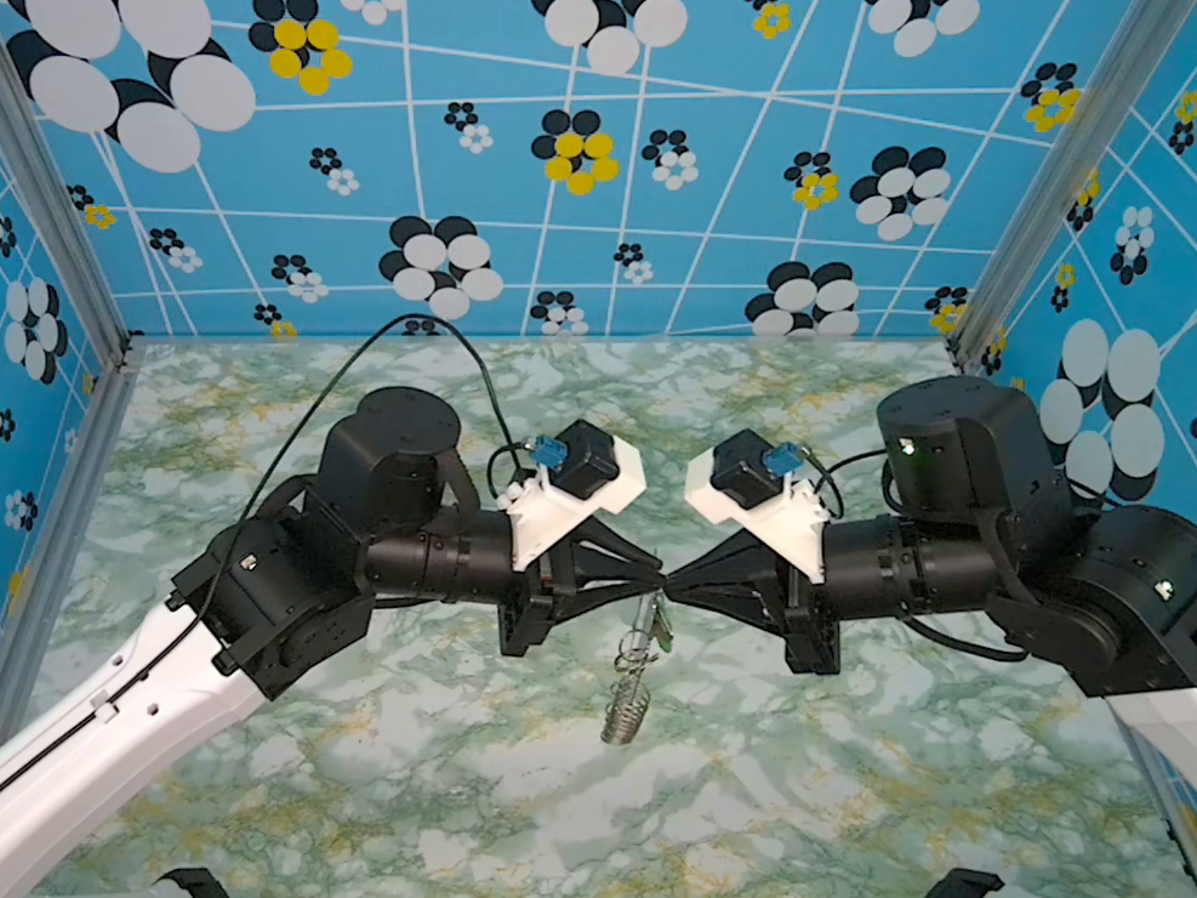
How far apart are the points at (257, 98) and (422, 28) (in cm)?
20.4
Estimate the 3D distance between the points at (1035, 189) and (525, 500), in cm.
90.3
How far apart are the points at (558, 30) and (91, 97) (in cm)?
51.4
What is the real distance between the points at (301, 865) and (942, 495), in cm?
64.6
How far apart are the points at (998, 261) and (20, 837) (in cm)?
120.1
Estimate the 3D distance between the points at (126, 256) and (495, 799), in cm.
80.3
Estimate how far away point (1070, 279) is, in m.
1.060
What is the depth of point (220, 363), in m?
1.208
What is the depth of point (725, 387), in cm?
117.8
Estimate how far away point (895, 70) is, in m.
0.963
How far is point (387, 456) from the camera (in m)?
0.450
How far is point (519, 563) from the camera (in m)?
0.510
